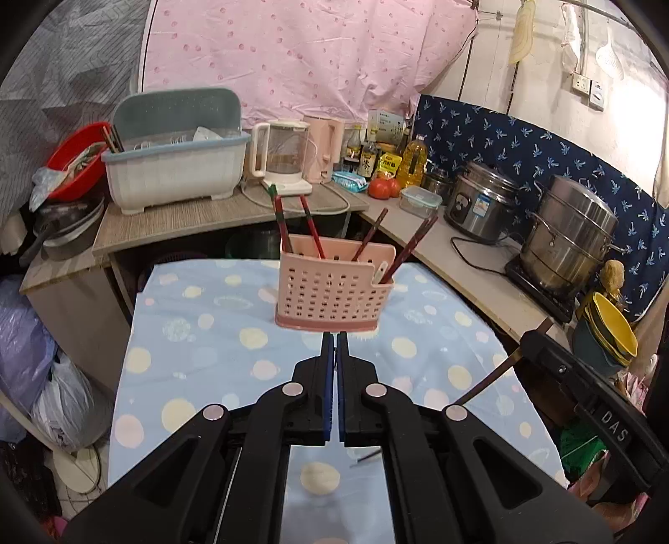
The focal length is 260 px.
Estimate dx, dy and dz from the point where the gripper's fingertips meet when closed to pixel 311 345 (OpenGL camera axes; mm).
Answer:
(-39, -85, -277)

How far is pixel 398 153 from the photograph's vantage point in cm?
110.5

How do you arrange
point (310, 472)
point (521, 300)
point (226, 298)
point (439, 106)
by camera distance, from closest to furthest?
point (310, 472) → point (226, 298) → point (521, 300) → point (439, 106)

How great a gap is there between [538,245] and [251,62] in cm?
107.1

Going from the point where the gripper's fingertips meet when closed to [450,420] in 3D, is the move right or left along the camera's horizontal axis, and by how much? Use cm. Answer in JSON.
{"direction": "right", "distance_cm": 3.4}

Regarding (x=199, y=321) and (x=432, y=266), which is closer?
(x=199, y=321)

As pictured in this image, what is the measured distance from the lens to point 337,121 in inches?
29.01

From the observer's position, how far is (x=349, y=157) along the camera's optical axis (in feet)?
3.575

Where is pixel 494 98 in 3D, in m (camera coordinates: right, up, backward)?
(0.771, 0.841, -0.854)

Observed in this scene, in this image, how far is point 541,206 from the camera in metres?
0.564

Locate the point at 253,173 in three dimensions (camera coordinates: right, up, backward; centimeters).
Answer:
(-24.8, 29.8, -71.7)

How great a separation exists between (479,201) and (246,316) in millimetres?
798

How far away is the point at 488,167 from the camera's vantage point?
0.747m

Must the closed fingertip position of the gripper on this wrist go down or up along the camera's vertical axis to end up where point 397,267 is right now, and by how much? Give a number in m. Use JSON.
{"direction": "up", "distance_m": 0.043}

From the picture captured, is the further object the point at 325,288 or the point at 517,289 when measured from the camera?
the point at 517,289

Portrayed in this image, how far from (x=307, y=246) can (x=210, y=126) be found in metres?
0.598

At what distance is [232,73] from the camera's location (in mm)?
611

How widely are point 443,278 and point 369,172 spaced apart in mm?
648

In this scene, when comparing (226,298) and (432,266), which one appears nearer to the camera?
(226,298)

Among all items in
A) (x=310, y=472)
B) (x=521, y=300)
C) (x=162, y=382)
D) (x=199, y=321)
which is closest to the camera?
(x=310, y=472)

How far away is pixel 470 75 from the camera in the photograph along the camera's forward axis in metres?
0.894

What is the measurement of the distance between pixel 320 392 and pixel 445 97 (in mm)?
1511

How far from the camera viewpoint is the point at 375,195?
941 millimetres

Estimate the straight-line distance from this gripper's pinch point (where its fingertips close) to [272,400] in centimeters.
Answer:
6.3

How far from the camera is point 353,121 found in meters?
1.037

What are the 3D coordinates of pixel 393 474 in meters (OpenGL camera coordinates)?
(0.014, -0.048, -0.046)

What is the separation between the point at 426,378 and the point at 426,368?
0.021 metres
